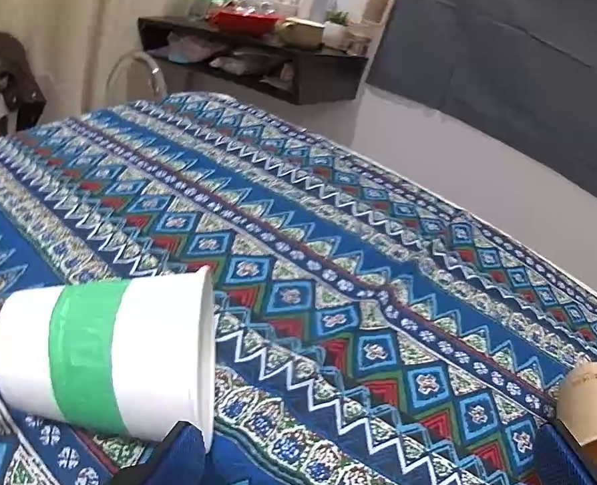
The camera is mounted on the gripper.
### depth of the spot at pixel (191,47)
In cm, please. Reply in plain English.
The spot at pixel (191,47) is at a depth of 109.4 cm.

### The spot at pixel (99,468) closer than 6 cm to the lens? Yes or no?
No.

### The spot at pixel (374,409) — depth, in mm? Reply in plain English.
The distance between the lens and the spot at pixel (374,409) is 203 mm.

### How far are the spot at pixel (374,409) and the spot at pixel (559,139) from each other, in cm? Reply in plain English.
The vector from the spot at pixel (374,409) to the spot at pixel (559,139) has a length of 98.7 cm.

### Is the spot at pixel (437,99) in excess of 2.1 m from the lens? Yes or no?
No.

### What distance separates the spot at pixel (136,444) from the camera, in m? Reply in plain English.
In this image, the depth of the spot at pixel (136,444) is roughly 0.157 m.

